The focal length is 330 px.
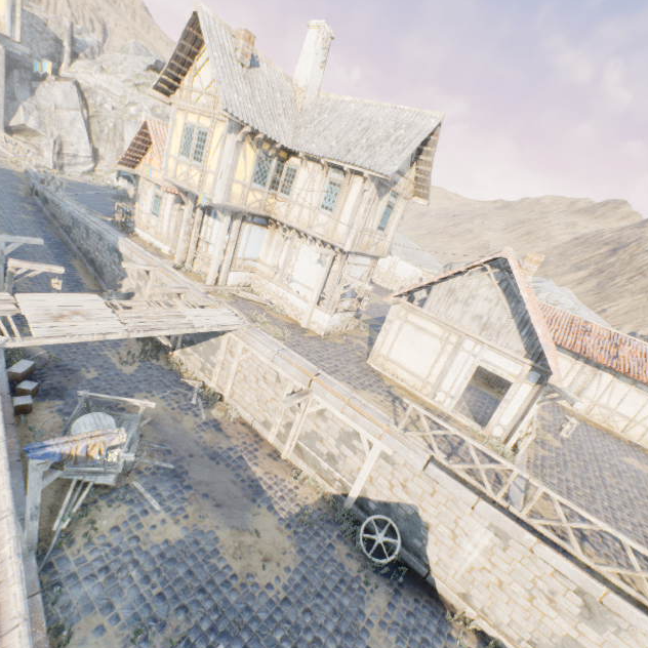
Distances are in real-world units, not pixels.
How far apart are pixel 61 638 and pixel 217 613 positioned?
2.80m

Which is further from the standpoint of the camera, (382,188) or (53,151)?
(53,151)

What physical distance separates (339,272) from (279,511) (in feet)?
30.6

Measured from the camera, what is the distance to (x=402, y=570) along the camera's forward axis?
31.2 ft

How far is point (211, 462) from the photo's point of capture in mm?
10652

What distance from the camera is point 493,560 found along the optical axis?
8451 mm

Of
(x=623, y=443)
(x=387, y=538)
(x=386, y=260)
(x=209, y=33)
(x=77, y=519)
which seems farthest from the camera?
(x=386, y=260)

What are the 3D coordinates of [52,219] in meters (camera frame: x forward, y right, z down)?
(21.62, -17.85, -6.86)

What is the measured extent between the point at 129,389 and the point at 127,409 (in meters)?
1.20

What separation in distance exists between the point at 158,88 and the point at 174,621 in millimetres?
17397

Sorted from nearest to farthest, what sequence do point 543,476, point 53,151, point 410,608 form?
point 410,608
point 543,476
point 53,151

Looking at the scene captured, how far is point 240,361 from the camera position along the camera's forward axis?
13043 mm

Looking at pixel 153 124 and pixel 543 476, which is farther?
pixel 153 124

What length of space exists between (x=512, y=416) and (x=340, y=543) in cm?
690

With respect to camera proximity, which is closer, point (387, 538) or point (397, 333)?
point (387, 538)

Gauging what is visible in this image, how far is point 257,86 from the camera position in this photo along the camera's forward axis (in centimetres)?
1317

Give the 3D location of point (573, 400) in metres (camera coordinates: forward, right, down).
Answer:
(9.09, 6.92, 2.11)

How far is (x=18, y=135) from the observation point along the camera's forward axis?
38692 millimetres

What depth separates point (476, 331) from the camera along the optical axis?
1137 cm

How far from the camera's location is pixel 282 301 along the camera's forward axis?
16113 mm

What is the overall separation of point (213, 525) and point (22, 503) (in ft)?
14.2

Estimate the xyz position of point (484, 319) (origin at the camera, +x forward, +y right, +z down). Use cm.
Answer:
(1119, 547, -16)

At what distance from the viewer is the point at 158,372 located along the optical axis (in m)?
13.9
